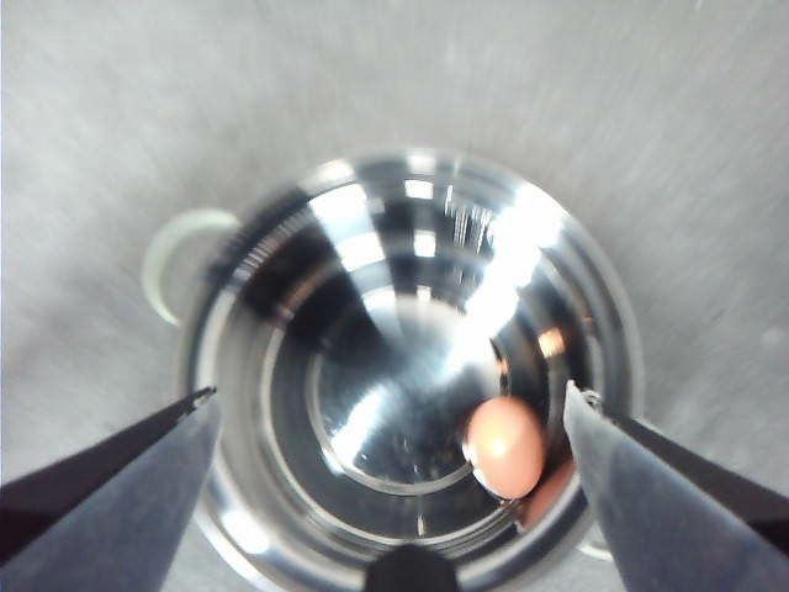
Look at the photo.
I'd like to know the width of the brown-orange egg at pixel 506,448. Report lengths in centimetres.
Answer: 4.5 centimetres
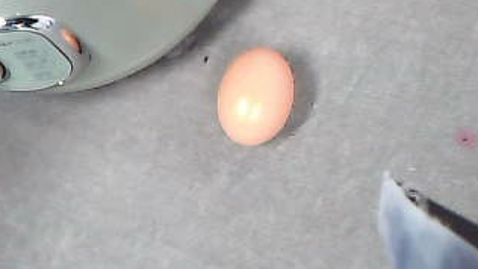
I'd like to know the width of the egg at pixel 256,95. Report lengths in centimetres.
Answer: 4.3 centimetres
